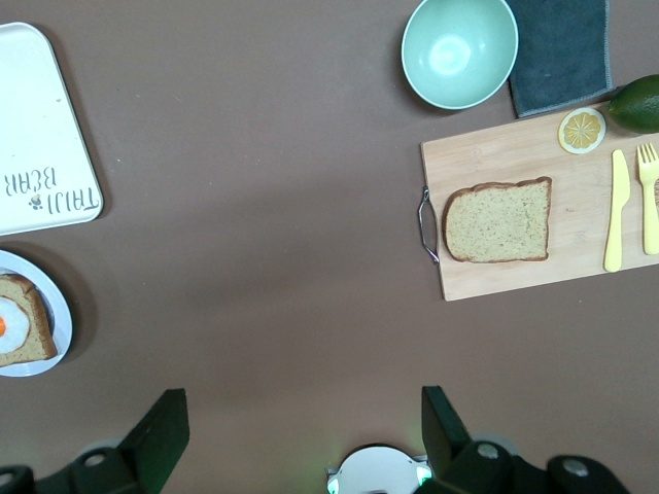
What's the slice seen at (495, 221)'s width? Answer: 14.6 centimetres.
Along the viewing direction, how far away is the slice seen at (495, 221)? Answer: 54.7 centimetres.
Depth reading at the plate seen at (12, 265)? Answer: 58.7 centimetres.
